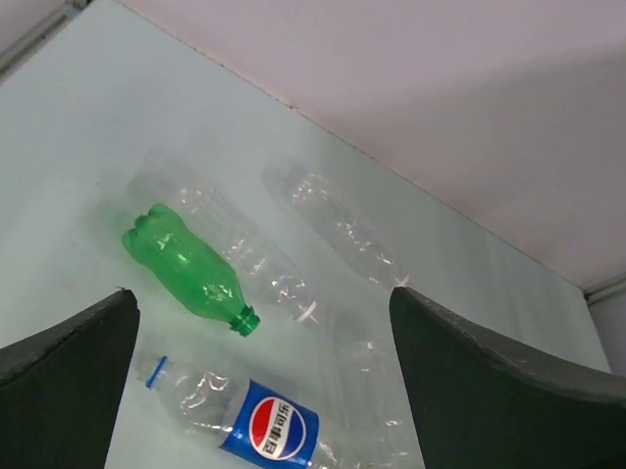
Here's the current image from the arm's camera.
Say right or left: where is the green bottle at (196, 275) relative to the gripper jaws in the photo? left
Toward the Pepsi-labelled bottle at (229, 410), how far does the green bottle at (196, 275) need to go in each camera direction: left/right, up/down, forward/back? Measure in millimetres. Roughly is fine. right 37; down 112; back 50
